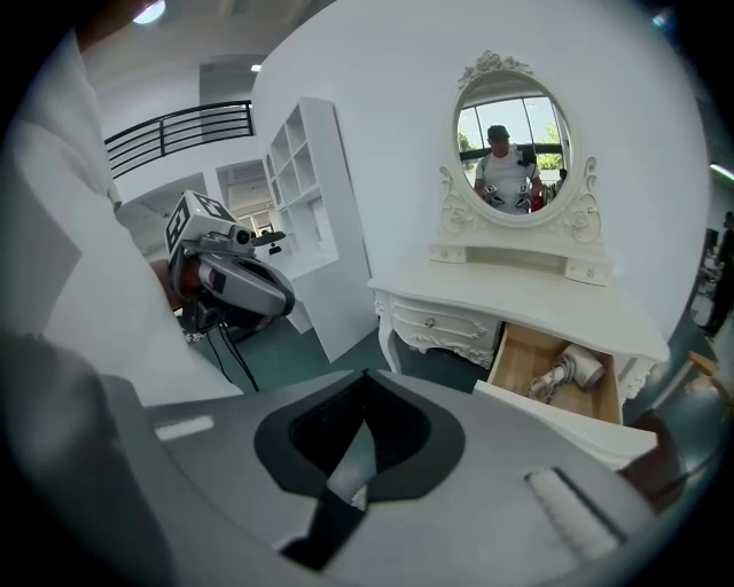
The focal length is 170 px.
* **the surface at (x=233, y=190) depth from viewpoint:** 3041 mm.
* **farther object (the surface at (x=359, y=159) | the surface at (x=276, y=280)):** The surface at (x=359, y=159).
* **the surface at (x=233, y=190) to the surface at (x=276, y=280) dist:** 4695 mm.
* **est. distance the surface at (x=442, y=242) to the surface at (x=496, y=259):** 242 mm.
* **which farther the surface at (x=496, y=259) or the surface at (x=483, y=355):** The surface at (x=496, y=259).
